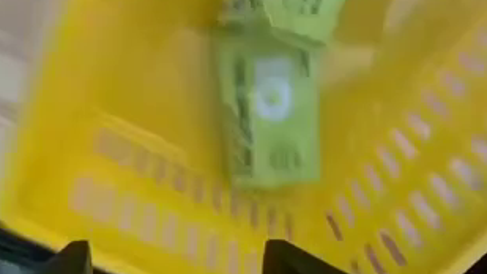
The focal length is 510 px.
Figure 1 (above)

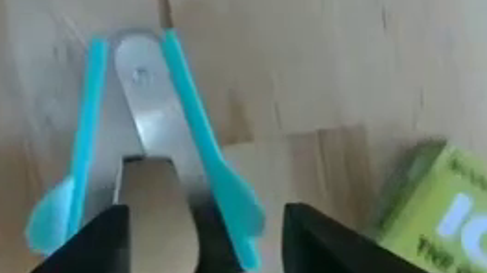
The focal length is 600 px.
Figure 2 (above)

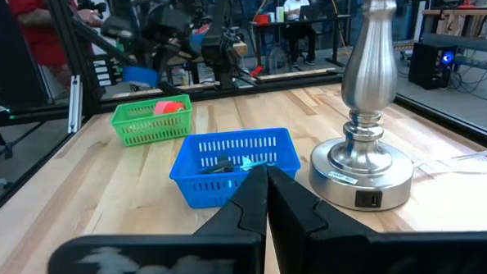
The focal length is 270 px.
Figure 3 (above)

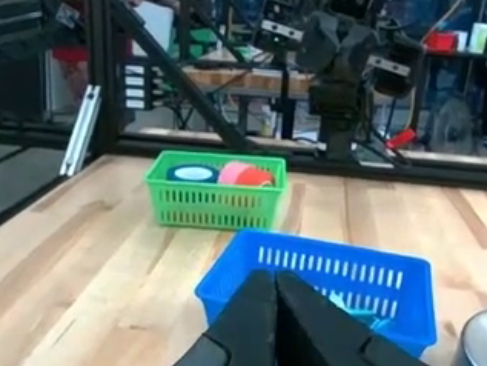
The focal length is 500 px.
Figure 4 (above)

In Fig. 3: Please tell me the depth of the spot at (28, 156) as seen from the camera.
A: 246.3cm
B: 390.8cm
A

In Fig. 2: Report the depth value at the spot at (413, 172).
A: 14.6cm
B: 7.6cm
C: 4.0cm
A

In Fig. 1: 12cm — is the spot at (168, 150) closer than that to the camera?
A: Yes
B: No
B

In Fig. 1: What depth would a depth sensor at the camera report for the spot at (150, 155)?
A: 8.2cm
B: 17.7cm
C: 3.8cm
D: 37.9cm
B

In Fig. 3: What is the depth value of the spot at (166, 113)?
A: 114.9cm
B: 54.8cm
B

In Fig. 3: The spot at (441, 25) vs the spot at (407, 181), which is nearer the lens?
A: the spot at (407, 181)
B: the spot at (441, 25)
A

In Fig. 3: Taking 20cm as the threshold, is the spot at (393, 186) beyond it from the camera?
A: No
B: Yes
B

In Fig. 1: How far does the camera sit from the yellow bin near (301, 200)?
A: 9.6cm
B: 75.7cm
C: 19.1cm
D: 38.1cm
C

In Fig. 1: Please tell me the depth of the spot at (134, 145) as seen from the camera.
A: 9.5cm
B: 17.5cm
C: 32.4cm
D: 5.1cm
B

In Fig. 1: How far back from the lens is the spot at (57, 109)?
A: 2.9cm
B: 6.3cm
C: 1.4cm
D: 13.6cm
D

